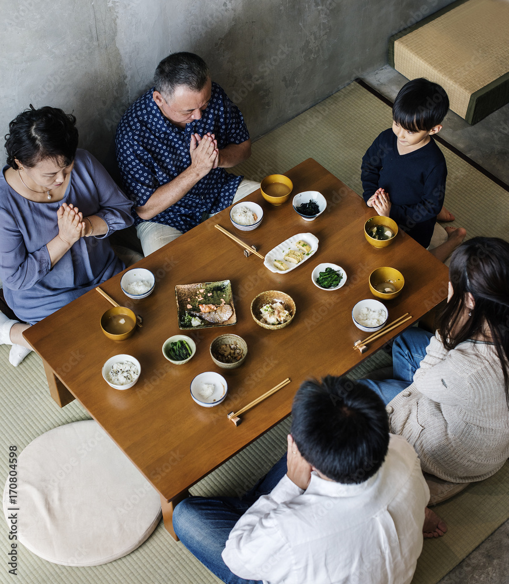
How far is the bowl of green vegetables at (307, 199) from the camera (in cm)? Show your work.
Edges: (292, 204), (327, 204)
Physical size ≈ 15.8 cm
Size in the image = 327 - 292 = 35 px
Focal length ≈ 560 px
Depth = focal length · physical size / size in the image = 560 · 15.8 / 35 = 252.8 cm
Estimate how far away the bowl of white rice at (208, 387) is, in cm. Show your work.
Edges: (190, 389), (227, 389)
Physical size ≈ 13.5 cm
Size in the image = 227 - 190 = 37 px
Depth = focal length · physical size / size in the image = 560 · 13.5 / 37 = 204.3 cm
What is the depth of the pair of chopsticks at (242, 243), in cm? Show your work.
Edges: (214, 226), (263, 257)
Physical size ≈ 25.0 cm
Size in the image = √((263 - 214)² + (257 - 226)²) = 58 px
Depth = focal length · physical size / size in the image = 560 · 25.0 / 58 = 241.4 cm
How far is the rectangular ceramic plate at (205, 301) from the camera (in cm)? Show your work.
Edges: (177, 308), (233, 301)
Physical size ≈ 22.8 cm
Size in the image = √((233 - 177)² + (308 - 301)²) = 56 px
Depth = focal length · physical size / size in the image = 560 · 22.8 / 56 = 228.0 cm
